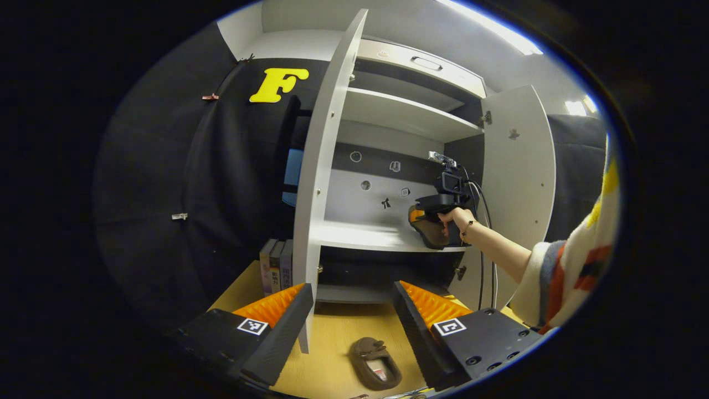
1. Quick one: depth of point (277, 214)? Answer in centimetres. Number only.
87.9
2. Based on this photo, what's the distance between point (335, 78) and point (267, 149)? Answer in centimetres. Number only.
79.8
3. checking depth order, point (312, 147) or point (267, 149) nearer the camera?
point (312, 147)
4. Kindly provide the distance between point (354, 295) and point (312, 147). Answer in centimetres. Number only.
47.1
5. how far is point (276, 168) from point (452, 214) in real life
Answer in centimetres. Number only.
81.0
